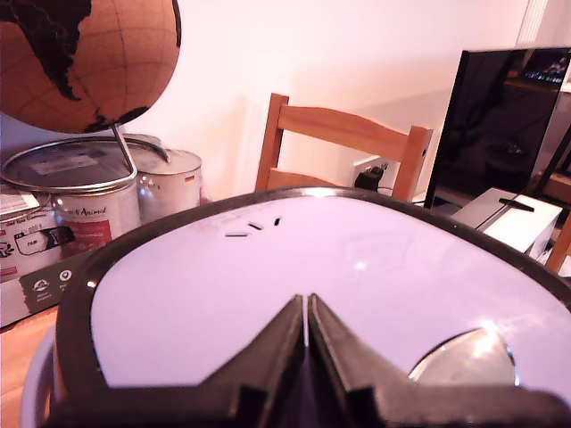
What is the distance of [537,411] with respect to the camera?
5.2 cm

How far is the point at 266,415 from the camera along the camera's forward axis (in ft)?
0.239

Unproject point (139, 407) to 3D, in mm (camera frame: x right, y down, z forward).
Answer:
(-20, 26, 55)

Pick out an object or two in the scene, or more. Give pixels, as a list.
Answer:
- round silver inset (464, 357)
- round glossy black domed lid (294, 275)

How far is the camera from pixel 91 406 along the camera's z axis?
56 mm

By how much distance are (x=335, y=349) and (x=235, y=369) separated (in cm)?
2.3

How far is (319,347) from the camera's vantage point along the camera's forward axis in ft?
0.324

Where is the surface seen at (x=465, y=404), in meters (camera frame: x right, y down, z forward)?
(0.023, 0.025, 0.053)

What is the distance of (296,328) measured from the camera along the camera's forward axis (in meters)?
0.107

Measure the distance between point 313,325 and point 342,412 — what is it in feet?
0.107

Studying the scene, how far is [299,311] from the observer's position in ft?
0.380

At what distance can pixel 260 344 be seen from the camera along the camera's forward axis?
9.6 centimetres

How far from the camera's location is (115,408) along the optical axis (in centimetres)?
5.5

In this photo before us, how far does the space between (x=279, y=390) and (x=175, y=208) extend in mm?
545
